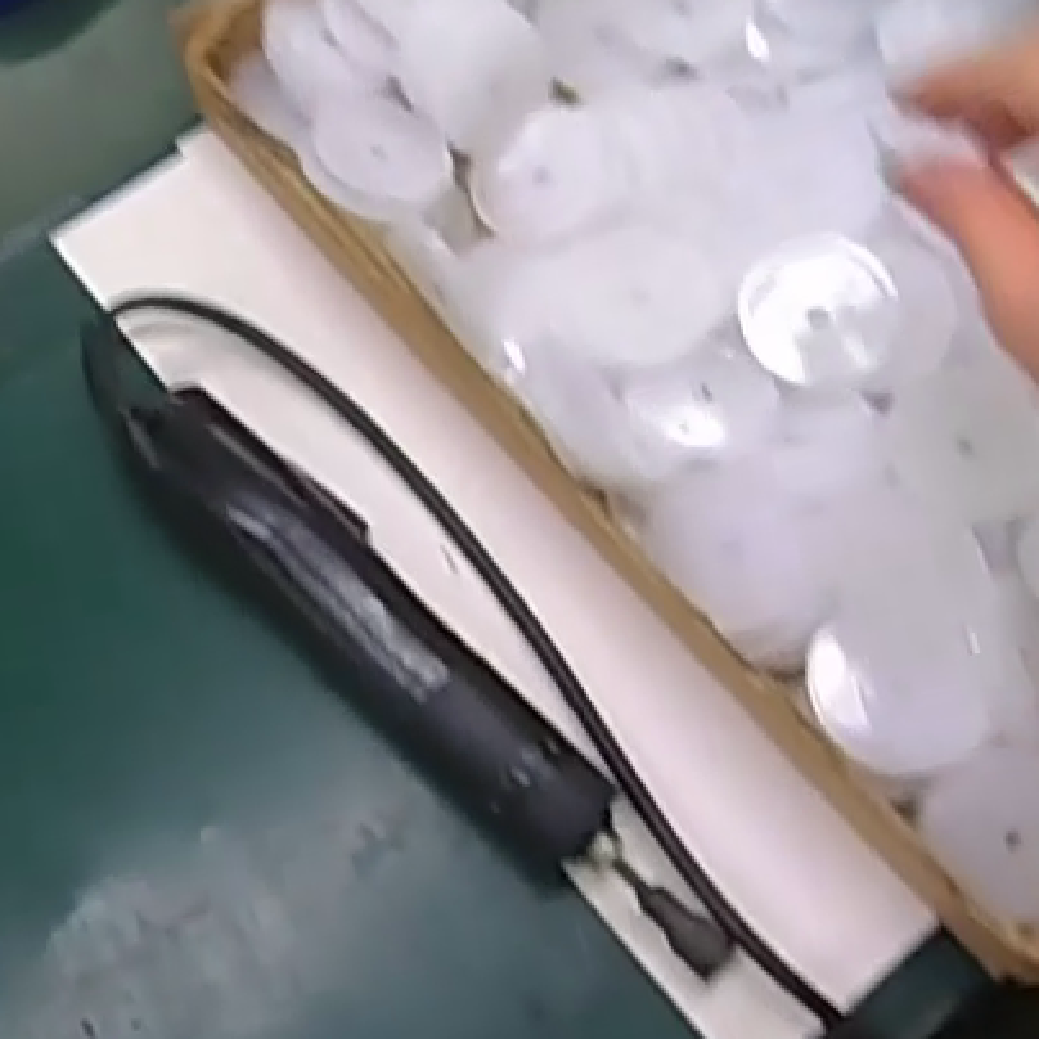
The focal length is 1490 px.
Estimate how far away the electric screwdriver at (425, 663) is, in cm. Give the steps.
Opposite edges: (115, 392), (728, 965)
Physical size parallel to the image plane ≈ 26.4 cm
Apparent size = √((728 - 115)² + (965 - 392)²) = 839 px
Depth = focal length · physical size / apparent size = 1490 · 26.4 / 839 = 46.9 cm
